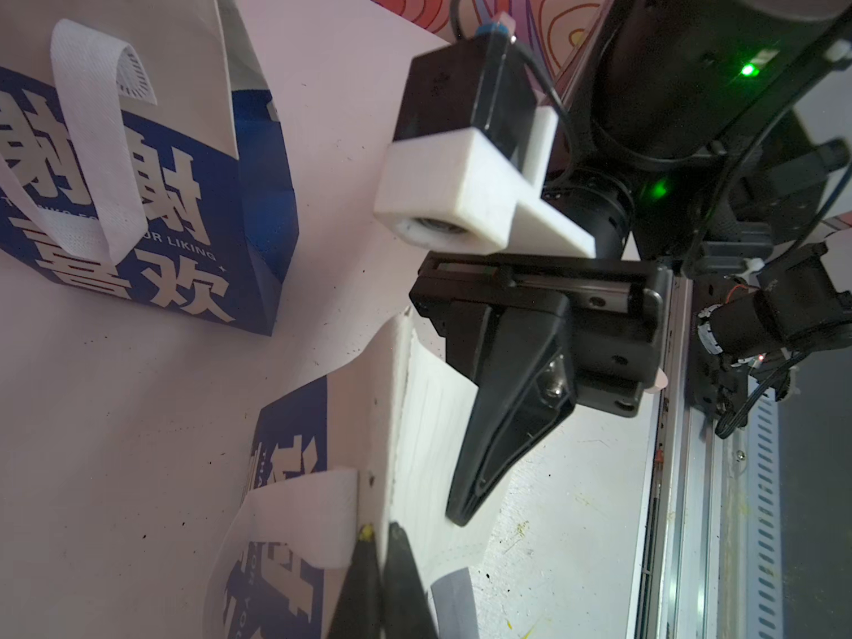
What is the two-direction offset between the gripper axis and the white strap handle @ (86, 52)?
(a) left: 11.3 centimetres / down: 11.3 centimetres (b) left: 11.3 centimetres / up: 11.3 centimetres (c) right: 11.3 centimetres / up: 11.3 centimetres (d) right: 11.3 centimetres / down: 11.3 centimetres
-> (b)
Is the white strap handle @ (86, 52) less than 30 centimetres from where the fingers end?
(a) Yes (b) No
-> (a)
